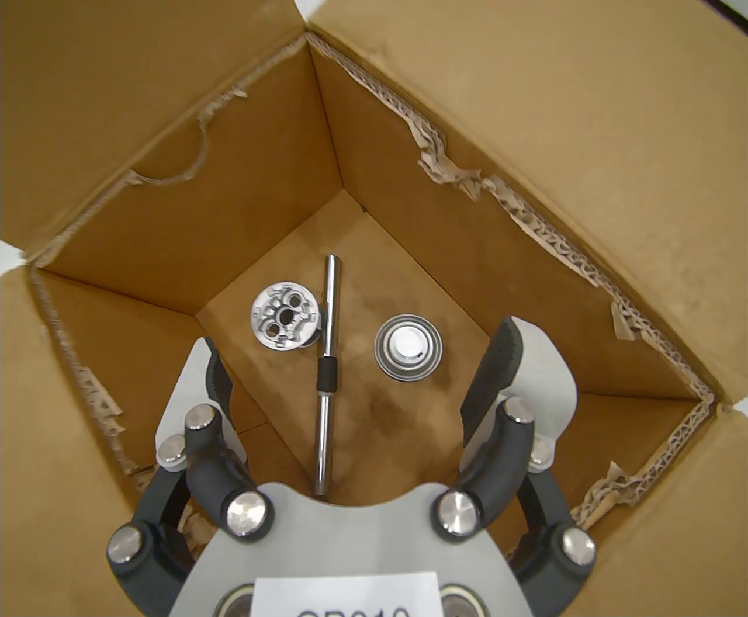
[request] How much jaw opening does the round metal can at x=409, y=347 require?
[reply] About 0.064 m
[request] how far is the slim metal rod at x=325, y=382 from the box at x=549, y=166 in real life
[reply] About 0.227 m
